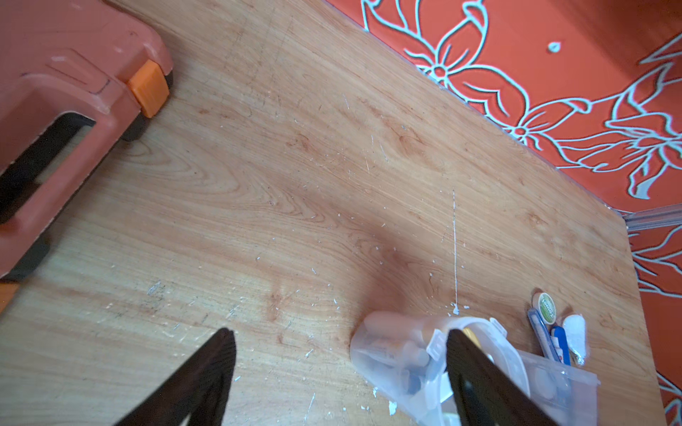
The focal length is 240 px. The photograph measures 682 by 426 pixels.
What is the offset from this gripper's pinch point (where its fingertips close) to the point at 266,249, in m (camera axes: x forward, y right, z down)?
(0.158, -0.083, -0.007)

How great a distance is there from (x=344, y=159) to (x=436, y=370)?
241 mm

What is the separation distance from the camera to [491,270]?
378 millimetres

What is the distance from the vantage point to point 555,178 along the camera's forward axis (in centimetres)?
53.5

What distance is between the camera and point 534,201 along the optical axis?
47.9 centimetres

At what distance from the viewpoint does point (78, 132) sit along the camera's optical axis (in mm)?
195

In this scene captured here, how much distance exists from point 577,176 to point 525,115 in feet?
0.799

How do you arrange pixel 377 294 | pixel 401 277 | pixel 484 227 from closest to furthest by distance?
pixel 377 294 < pixel 401 277 < pixel 484 227

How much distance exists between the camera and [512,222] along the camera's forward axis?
1.420ft

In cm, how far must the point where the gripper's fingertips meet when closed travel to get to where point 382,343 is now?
13.5

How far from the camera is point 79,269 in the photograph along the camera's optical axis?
19.2cm

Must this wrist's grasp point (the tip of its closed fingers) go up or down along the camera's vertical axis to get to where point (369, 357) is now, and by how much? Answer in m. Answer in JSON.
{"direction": "down", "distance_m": 0.081}

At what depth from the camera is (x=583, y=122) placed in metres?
0.476

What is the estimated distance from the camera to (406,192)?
353 millimetres

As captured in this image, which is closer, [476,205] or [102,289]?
[102,289]

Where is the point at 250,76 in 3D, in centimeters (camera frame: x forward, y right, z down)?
(30.3, -11.9, -15.4)

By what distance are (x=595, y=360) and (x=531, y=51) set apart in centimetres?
51.4

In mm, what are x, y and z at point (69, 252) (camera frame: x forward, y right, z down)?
(193, -222, 36)

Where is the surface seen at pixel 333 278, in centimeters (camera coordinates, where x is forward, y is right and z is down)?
(27.4, -1.3, 7.8)

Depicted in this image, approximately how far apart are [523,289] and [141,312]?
507 mm

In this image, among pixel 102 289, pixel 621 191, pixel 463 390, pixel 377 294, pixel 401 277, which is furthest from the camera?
pixel 621 191

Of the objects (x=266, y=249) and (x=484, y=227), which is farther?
(x=484, y=227)

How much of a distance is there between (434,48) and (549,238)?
0.405 m

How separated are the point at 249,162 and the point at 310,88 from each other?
0.454 ft

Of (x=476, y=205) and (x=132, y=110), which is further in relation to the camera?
(x=476, y=205)

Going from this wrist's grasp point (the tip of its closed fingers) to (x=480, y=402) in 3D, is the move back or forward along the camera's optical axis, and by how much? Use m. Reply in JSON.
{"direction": "back", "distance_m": 0.022}

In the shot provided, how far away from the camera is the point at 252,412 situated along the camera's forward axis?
0.693 feet
